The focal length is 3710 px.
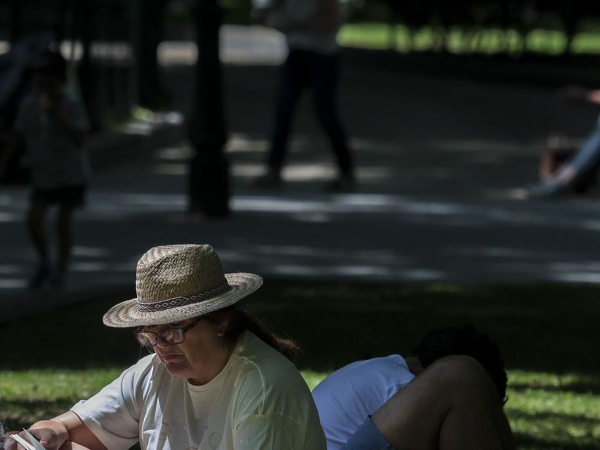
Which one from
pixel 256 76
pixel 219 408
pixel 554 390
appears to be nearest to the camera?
pixel 219 408

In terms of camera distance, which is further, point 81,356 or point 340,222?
point 340,222

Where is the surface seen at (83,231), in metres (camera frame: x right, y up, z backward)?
(-1.45, -0.05, -24.73)

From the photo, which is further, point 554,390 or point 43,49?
point 43,49

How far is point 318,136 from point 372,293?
17.2 metres

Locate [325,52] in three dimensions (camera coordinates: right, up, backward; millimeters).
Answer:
(197, 1307, -28236)

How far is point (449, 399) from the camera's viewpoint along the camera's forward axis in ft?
34.0

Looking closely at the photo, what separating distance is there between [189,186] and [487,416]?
1539 centimetres

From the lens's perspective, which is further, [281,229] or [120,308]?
[281,229]

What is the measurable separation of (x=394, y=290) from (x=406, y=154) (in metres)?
14.1

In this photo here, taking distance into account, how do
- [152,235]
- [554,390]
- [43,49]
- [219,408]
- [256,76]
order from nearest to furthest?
[219,408] < [554,390] < [152,235] < [43,49] < [256,76]

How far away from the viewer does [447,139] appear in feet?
122

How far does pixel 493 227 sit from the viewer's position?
2591 centimetres

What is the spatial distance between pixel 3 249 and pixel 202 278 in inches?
542

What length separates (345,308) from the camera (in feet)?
63.7

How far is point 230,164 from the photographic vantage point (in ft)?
105

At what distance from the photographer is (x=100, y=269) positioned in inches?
858

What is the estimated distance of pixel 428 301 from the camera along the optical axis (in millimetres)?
19967

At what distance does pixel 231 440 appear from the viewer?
9.64 meters

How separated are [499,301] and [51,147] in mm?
2566

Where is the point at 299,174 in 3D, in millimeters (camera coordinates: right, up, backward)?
(-3, 427, -31513)

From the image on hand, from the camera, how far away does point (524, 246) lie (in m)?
24.1

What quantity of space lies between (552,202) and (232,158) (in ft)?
20.4
